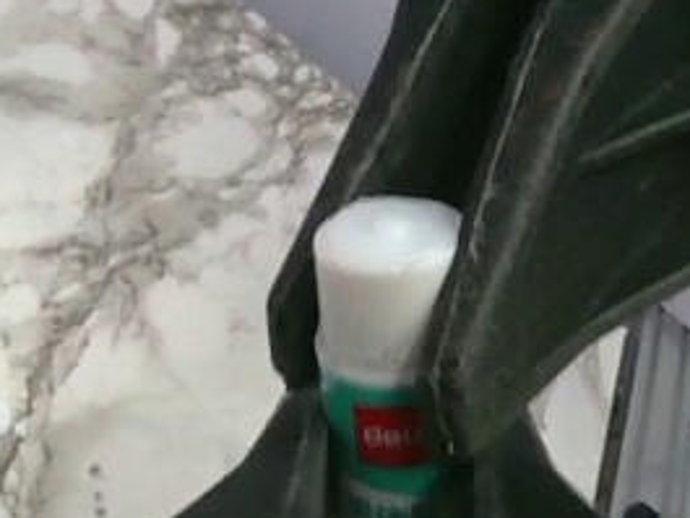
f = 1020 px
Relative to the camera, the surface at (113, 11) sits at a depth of 657 mm.
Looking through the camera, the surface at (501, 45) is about 136 mm away.
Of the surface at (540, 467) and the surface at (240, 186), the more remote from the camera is the surface at (240, 186).
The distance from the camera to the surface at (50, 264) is 524 mm.
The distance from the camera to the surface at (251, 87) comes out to 693 mm.
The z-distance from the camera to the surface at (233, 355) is 556 mm.
